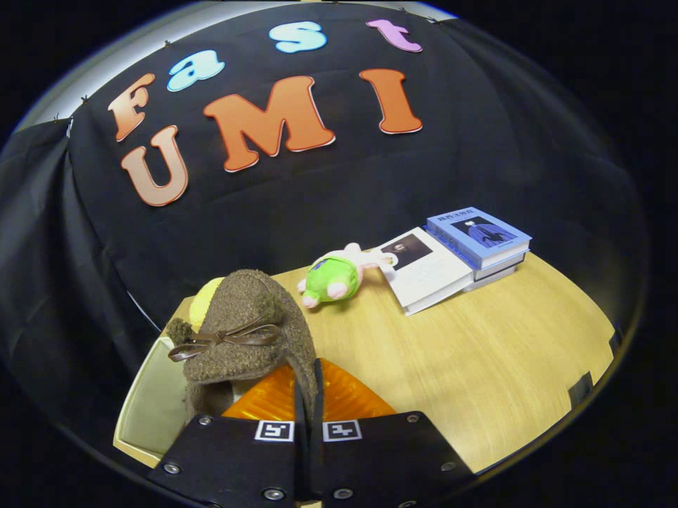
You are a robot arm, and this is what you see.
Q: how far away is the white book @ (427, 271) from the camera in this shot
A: 46.8 cm
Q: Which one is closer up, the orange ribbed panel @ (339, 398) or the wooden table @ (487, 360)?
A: the orange ribbed panel
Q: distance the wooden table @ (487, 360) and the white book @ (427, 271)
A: 24.7 cm
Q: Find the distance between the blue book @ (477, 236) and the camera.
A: 45.1 cm
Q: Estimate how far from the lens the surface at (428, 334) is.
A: 37.5 cm
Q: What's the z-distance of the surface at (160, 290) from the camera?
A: 79.6 cm
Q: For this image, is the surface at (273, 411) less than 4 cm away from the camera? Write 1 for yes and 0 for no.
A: 0
